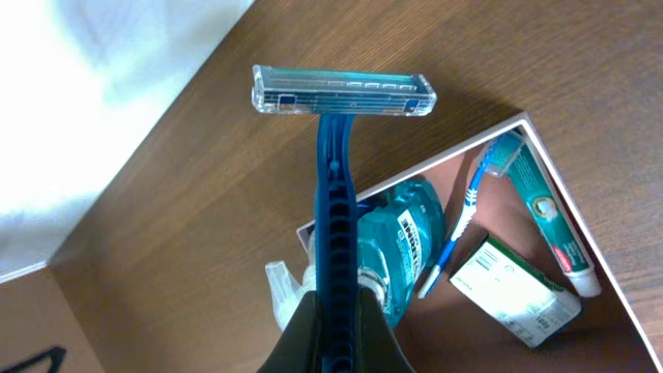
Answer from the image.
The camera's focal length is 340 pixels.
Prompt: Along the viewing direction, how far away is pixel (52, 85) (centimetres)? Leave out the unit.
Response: 32.6

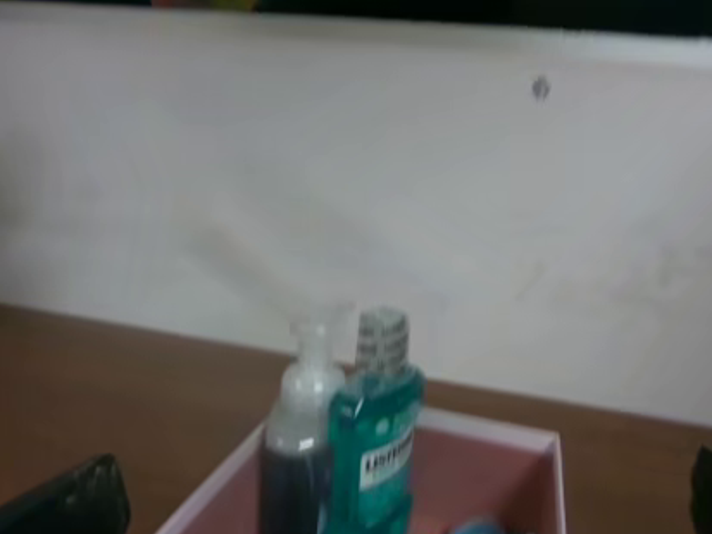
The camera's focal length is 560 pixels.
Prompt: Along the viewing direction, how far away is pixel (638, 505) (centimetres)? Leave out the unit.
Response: 44.9

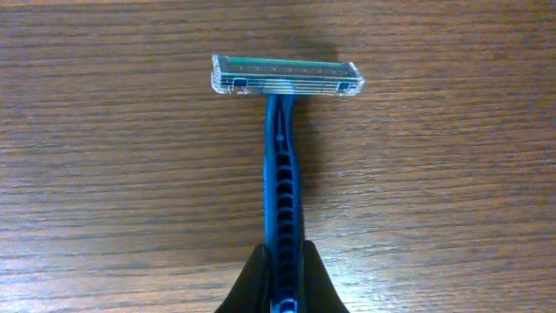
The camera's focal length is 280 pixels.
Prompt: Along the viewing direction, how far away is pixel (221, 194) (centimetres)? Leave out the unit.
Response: 10.0

